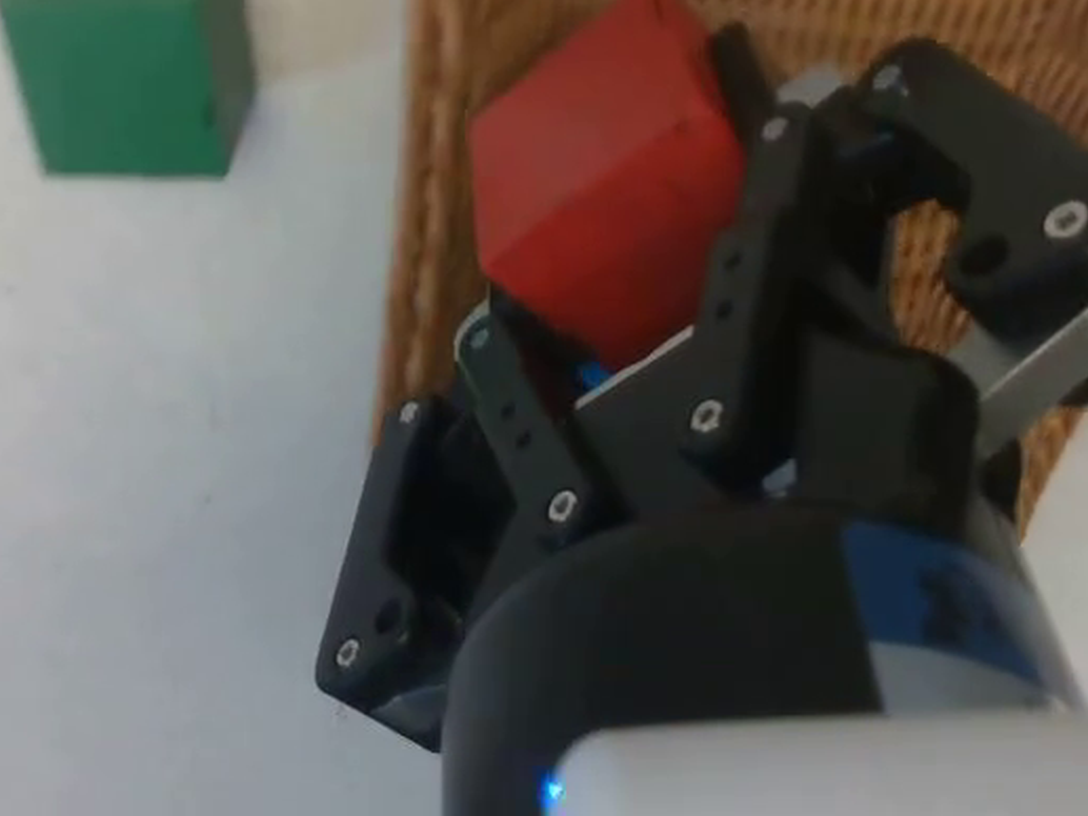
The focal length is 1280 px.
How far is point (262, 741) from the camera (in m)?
0.586
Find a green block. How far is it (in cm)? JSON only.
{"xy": [121, 11], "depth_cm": 30.4}
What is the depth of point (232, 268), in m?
0.414
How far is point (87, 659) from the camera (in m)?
0.553
